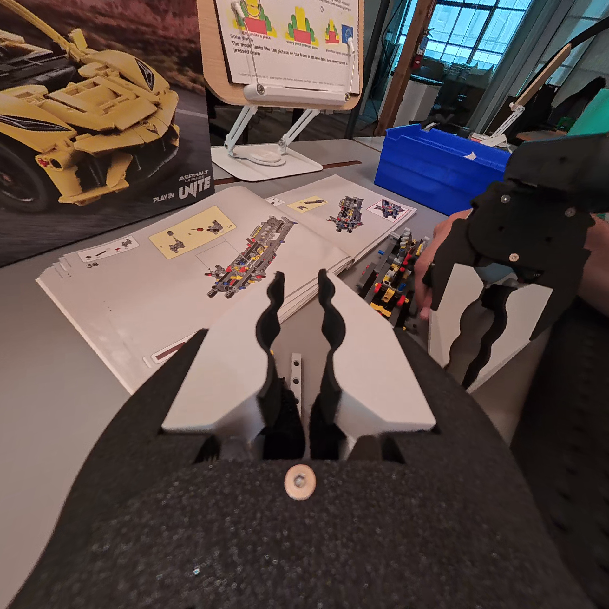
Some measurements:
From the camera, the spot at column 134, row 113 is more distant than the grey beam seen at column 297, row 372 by 54 mm.
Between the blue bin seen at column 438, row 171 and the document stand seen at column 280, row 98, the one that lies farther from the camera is the blue bin.
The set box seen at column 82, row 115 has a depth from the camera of 232 mm.
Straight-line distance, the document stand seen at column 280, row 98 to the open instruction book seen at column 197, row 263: 302 mm.
